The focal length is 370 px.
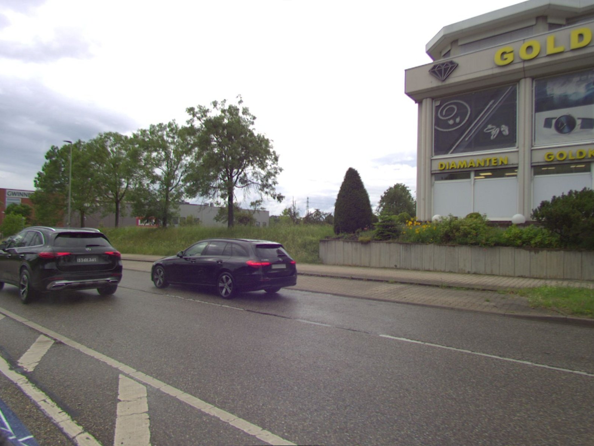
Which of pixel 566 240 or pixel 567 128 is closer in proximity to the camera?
pixel 566 240

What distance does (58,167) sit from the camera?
43.8 metres

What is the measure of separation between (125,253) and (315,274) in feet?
13.0

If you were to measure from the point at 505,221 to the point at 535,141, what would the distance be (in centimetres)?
404

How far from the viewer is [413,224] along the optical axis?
62.2 feet

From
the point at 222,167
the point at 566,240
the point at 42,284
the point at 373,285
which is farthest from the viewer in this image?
the point at 222,167

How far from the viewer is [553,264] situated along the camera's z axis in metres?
13.3

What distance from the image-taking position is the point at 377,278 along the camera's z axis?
1267 centimetres

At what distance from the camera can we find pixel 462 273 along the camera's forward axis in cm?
1513

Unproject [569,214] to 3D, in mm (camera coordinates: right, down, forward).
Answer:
(9009, -268, 12456)

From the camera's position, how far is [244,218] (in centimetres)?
7476

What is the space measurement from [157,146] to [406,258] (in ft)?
80.4

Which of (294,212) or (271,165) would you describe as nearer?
(271,165)

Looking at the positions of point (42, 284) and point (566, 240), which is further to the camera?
point (566, 240)

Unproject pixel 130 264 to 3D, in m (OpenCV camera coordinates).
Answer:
(-3.38, 0.82, 7.43)

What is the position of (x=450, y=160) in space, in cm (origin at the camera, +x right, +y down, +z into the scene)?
(854, -339, 2081)

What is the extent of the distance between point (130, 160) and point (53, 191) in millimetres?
17415

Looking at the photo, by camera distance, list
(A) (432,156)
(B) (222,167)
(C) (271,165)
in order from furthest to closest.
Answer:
(C) (271,165), (B) (222,167), (A) (432,156)

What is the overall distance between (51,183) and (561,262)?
5113cm

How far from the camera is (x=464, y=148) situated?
2053 centimetres

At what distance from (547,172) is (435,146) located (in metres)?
6.14

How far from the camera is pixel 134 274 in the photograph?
7.43 m

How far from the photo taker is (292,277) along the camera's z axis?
7796 mm
